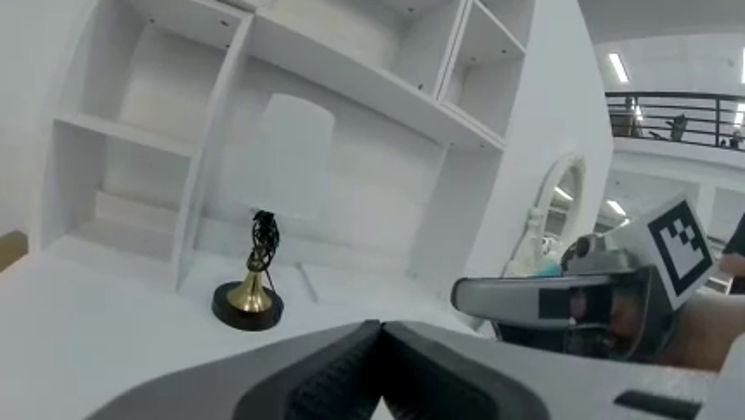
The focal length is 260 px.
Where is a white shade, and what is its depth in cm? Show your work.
Pixel: (281, 174)
Edge pixels: (273, 213), (296, 97)
Size in pixels = sqrt((296 - 273)^2 + (213 - 97)^2) = 118 px
True size ≈ 17.6 cm
Distance = focal length * true size / size in pixels = 260 * 17.6 / 118 = 38.8 cm
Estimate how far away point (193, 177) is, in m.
0.37
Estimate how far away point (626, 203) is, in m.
3.93
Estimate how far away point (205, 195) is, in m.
0.59
